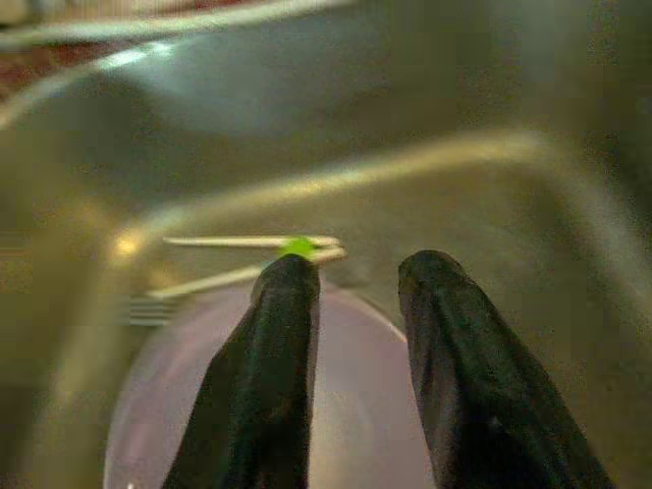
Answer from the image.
### How much distance separates the camera from point (x=264, y=16)?
[A] 8.8 inches
[B] 16.6 inches
[A] 8.8 inches

### How much distance separates the camera from point (x=380, y=83)?
[A] 10.1 inches
[B] 5.1 inches
[A] 10.1 inches

### How much distance separates the camera from point (x=277, y=38)?
[A] 9.2 inches
[B] 5.5 inches
[A] 9.2 inches

### How much distance separates the camera from point (x=216, y=80)?
[A] 15.3 inches
[B] 9.9 inches
[B] 9.9 inches

